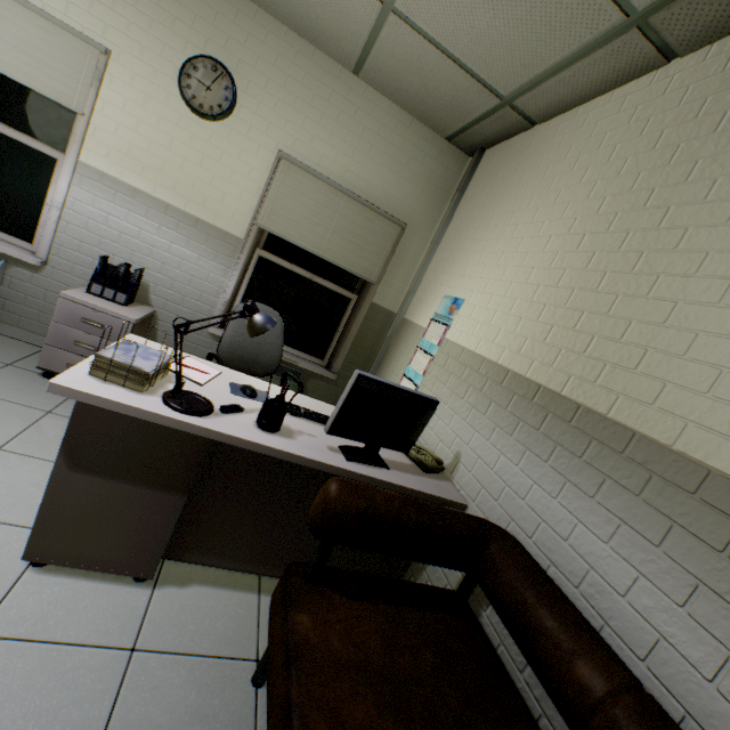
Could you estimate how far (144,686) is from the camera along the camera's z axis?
1.33 m

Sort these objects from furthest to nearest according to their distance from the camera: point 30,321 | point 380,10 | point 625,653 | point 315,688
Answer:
1. point 30,321
2. point 380,10
3. point 625,653
4. point 315,688

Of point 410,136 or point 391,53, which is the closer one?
point 391,53

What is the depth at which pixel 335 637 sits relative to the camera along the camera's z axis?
123 cm

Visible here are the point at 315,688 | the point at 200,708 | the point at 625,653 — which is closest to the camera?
the point at 315,688

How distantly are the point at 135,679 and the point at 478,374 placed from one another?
2.10m

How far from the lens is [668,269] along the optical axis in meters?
1.44

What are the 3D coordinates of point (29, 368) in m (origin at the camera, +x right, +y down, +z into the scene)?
(-2.60, 0.03, 2.83)

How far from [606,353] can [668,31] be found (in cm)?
153

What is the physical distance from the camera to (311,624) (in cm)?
123

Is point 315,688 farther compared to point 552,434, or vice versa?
point 552,434

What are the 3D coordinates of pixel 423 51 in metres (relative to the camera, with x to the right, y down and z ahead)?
(0.41, -2.16, 2.52)

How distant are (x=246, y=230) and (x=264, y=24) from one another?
62.9 inches

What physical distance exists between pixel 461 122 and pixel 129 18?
2676mm

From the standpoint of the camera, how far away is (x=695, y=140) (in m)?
1.54

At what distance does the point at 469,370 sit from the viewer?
2355 mm

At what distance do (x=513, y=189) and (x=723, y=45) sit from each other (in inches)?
46.9

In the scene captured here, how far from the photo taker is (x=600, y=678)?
3.47ft

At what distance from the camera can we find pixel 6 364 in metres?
2.75

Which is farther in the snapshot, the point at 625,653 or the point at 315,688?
the point at 625,653

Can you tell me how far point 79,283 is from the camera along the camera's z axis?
3.15 metres

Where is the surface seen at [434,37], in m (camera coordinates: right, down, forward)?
(0.44, -2.11, 2.35)

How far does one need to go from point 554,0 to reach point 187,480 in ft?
9.31
